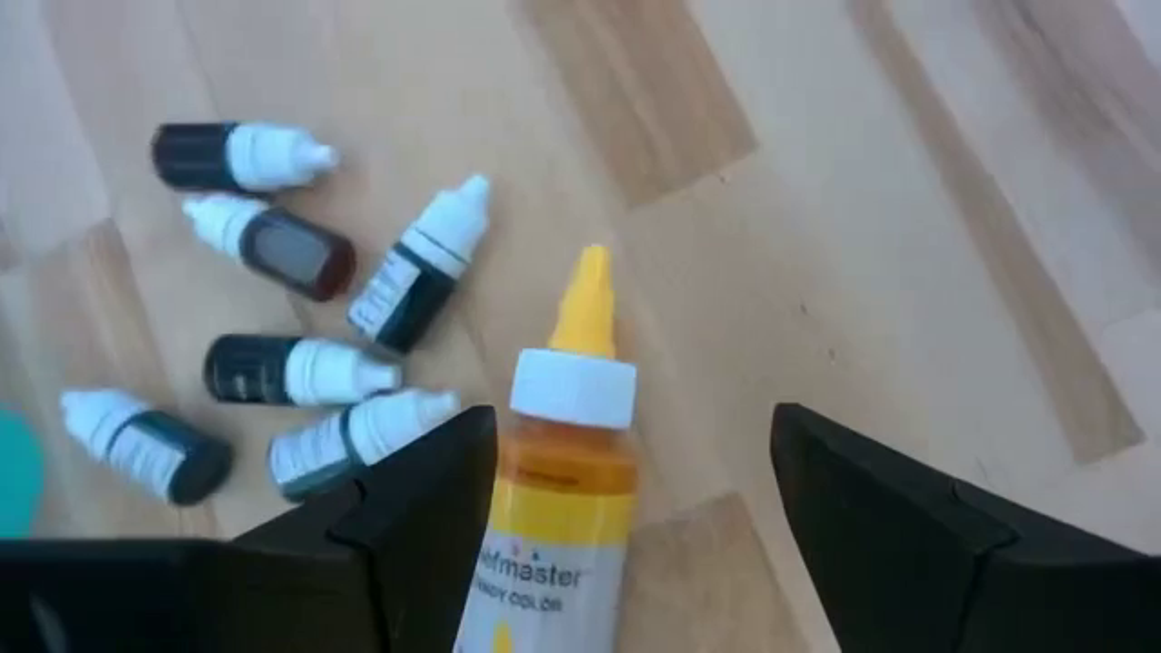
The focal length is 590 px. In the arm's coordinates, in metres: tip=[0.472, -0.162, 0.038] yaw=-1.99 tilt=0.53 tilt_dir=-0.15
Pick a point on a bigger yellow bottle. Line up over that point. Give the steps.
Bigger yellow bottle: pixel (546, 583)
Going straight down, the gripper lands at: (649, 433)
Error right in the image ~ -0.019 m
Error up in the image ~ -0.029 m
Image right, in the arm's axes = (cos(yaw), sin(yaw)) = (cos(-1.99), sin(-1.99)) = (-0.407, -0.913)
Image up, in the arm's axes = (-sin(yaw), cos(yaw)) = (0.913, -0.407)
Move = error right * image right + error up * image up = -0.019 * (-0.407, -0.913) + (-0.029) * (0.913, -0.407) = (-0.019, 0.029) m
Goal = tip + move = (0.472, -0.162) + (-0.019, 0.029) = (0.453, -0.133) m
Distance to move = sqrt((-0.019)**2 + 0.029**2) = 0.035 m
Lined up already (within 0.02 m)? 0.035 >= 0.02, so no
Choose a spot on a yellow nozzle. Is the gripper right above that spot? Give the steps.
Yellow nozzle: pixel (583, 336)
Going straight down, the gripper lands at: (649, 433)
Error right in the image ~ -0.014 m
Error up in the image ~ 0.021 m
Image right, in the arm's axes = (cos(yaw), sin(yaw)) = (cos(-1.99), sin(-1.99)) = (-0.407, -0.913)
Image up, in the arm's axes = (-sin(yaw), cos(yaw)) = (0.913, -0.407)
Move = error right * image right + error up * image up = -0.014 * (-0.407, -0.913) + 0.021 * (0.913, -0.407) = (0.025, 0.004) m
Goal = tip + move = (0.472, -0.162) + (0.025, 0.004) = (0.497, -0.158) m
Distance to move = sqrt(0.025**2 + 0.004**2) = 0.025 m
Lined up (within 0.02 m)? 0.025 >= 0.02, so no
